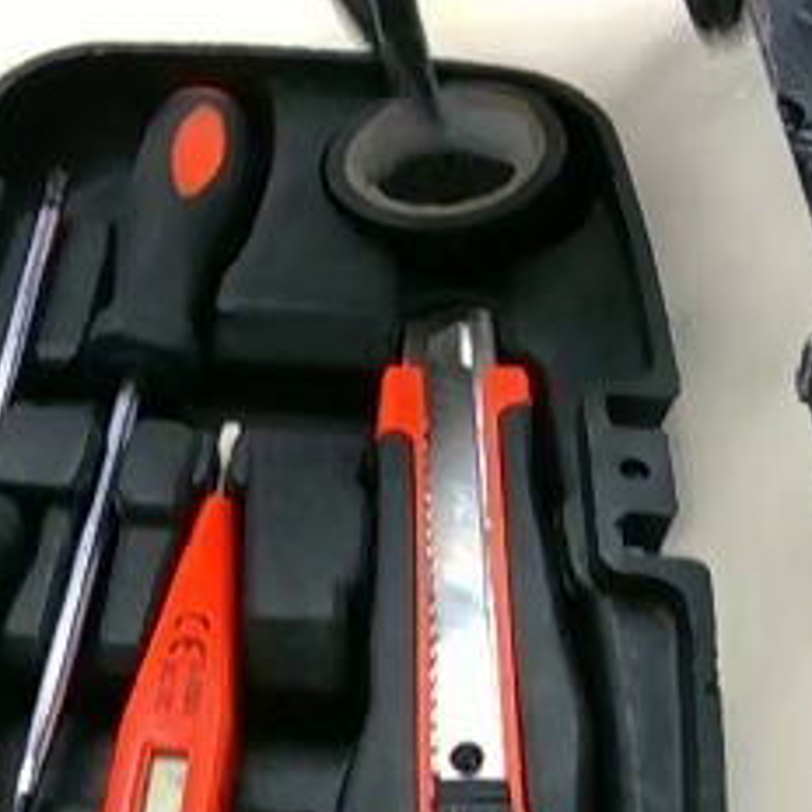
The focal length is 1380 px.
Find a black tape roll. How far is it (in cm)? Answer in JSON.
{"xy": [526, 183], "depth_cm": 28.8}
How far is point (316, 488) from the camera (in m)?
0.24
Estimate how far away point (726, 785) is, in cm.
21.5
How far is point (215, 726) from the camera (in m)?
0.21
